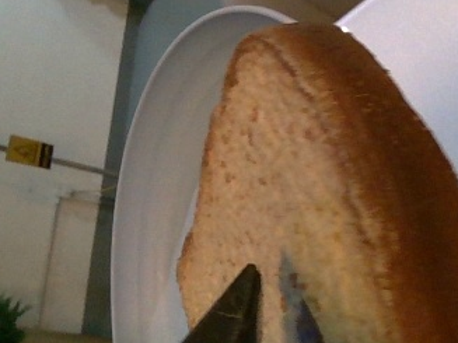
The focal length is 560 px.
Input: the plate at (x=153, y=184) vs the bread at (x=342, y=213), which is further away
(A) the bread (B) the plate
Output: B
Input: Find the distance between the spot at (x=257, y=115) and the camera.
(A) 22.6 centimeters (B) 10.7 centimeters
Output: B
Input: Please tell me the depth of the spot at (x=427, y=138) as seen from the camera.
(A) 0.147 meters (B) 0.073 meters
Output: B
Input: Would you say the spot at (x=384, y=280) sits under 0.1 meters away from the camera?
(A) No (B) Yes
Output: B
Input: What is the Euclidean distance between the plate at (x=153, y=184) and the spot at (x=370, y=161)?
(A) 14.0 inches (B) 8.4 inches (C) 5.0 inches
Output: B
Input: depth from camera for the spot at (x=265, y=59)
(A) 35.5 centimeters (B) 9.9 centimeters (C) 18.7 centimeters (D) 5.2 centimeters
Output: B
